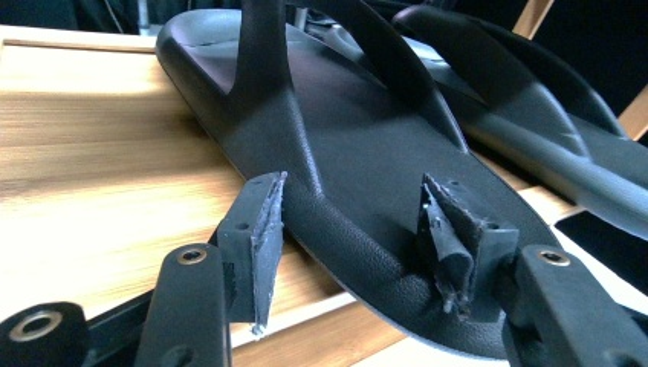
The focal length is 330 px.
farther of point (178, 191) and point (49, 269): point (178, 191)
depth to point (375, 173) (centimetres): 12.4
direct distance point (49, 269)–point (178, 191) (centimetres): 4.7
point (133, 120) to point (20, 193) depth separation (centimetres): 4.8
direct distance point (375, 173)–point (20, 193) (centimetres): 12.5
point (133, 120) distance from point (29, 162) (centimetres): 4.7
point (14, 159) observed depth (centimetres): 12.5
